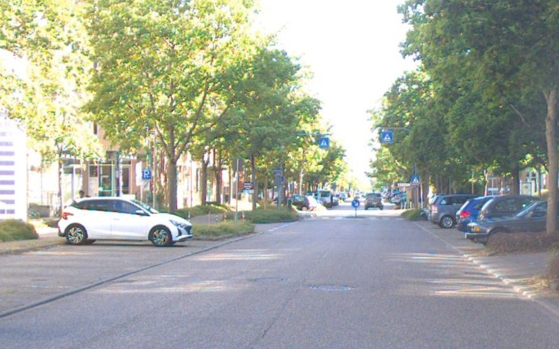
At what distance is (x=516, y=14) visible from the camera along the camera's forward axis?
22.4 metres

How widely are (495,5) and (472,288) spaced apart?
5.41 m

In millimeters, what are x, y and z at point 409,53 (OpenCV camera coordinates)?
(3699, -3285, 31686)

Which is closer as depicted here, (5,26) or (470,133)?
(5,26)

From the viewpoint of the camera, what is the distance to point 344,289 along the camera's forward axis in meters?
19.1

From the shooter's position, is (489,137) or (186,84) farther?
(489,137)

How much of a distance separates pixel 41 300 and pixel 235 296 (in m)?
2.94

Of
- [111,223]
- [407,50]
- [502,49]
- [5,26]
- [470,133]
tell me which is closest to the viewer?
[502,49]

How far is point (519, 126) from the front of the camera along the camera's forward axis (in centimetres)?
4910

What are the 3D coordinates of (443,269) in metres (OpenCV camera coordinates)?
(3.60, 2.00, 24.45)

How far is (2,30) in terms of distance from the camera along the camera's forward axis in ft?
115

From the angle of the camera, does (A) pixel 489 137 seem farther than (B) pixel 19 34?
Yes

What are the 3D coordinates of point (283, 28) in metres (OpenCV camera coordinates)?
(0.17, -5.15, 41.76)

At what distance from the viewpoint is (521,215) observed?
31.6 m

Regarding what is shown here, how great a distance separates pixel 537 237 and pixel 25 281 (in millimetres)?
13927

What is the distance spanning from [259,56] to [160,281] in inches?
802

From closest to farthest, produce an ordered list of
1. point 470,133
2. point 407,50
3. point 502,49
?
point 502,49
point 407,50
point 470,133

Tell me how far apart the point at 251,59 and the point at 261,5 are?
1960 millimetres

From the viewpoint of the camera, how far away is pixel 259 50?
40082mm

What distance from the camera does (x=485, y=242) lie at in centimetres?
3165

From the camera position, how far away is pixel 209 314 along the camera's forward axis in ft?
49.4

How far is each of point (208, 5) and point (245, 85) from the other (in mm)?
2965

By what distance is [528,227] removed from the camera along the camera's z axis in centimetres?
3149
